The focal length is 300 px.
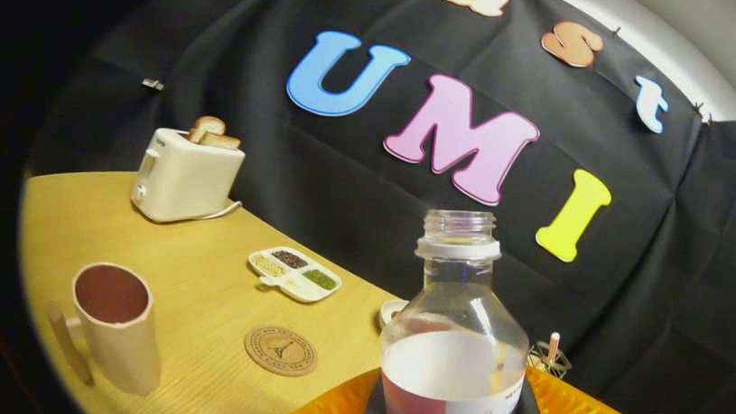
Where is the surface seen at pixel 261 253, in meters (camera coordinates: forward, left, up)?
(0.526, 0.204, -0.089)

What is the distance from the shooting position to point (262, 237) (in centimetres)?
63.7

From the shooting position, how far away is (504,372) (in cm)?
8.0

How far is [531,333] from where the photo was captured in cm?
68.2

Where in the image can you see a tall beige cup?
(117, 326)

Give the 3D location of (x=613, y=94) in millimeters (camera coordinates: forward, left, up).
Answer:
(650, -735, 473)

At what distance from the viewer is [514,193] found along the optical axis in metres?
0.697

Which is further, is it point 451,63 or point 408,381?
point 451,63

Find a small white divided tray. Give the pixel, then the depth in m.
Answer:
(294, 272), 0.493 m

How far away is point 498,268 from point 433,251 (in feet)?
2.292

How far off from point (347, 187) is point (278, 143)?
25.8 cm

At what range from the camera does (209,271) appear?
0.430 m

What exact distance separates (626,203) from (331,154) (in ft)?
2.863

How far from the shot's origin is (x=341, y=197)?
2.527 feet

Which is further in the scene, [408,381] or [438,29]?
[438,29]

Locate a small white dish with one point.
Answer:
(390, 310)

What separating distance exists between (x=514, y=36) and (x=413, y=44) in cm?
31.9

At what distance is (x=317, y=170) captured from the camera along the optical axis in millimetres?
783

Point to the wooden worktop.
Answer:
[205,307]

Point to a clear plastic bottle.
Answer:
(454, 360)

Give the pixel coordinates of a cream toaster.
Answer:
(186, 173)

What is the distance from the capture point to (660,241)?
0.590m
